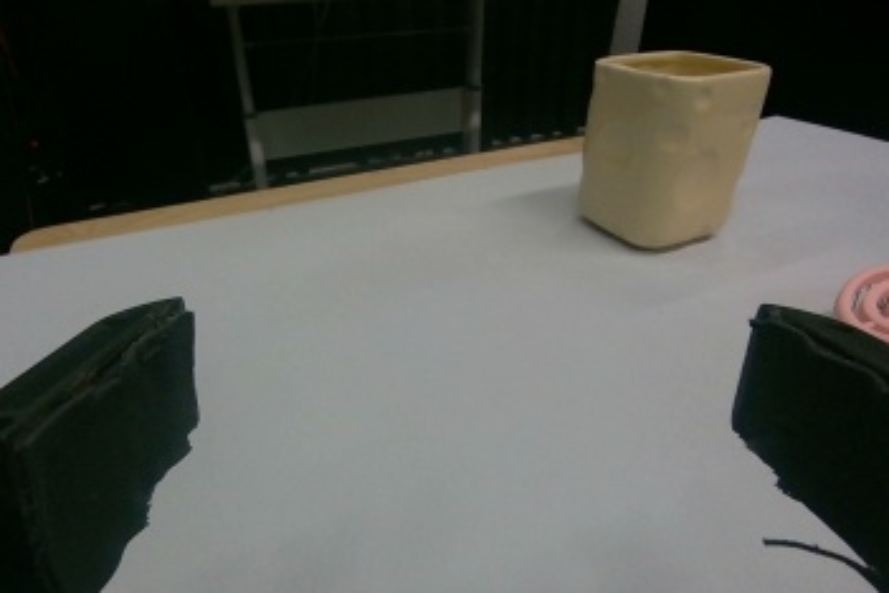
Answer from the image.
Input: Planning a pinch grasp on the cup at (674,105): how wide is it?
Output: approx. 0.098 m
